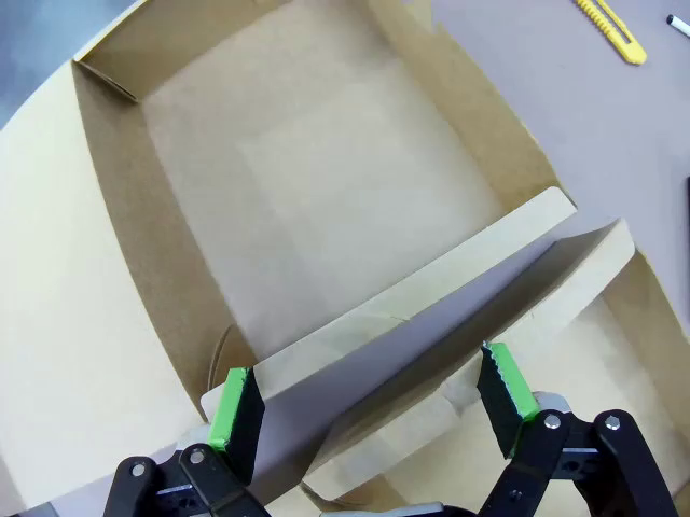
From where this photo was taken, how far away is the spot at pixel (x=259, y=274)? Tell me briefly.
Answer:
Maybe 24.6 cm.
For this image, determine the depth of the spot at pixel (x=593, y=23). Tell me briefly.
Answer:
About 23.0 cm from the camera.
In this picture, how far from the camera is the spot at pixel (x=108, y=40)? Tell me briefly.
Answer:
Depth: 20.1 cm.
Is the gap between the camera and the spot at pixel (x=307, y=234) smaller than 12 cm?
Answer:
No
